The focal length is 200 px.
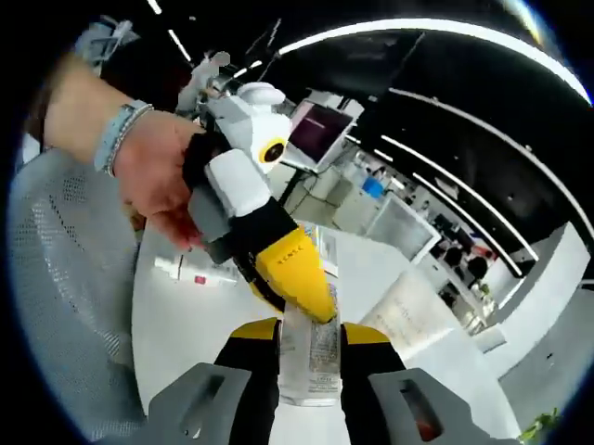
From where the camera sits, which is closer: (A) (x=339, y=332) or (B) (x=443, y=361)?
(A) (x=339, y=332)

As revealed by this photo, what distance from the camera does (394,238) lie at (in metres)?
1.221

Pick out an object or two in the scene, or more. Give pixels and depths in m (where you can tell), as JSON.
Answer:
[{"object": "chair", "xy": [65, 278]}, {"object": "white tube", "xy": [194, 271], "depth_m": 0.224}, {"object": "printed label", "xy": [311, 357], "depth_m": 0.084}, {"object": "table", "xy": [186, 324], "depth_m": 0.170}]

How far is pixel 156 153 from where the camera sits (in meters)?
0.091

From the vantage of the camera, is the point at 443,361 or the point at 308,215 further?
the point at 308,215

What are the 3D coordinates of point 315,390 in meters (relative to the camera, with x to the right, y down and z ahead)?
(0.003, 0.080, 0.075)

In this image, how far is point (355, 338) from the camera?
0.084 meters

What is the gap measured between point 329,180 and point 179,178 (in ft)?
12.109

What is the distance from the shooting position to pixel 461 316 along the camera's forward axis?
2.876m

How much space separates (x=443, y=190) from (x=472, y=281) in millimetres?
2891

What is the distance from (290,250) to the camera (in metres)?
0.088

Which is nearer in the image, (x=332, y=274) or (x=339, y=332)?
(x=339, y=332)

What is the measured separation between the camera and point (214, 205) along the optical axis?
0.303 feet

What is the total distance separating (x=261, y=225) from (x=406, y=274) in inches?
4.38

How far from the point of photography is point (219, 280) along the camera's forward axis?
24.4 cm

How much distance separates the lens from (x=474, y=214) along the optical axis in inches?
156.86

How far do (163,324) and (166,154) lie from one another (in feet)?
0.569

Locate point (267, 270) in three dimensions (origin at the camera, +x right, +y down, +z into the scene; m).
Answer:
(-0.018, 0.017, 0.084)
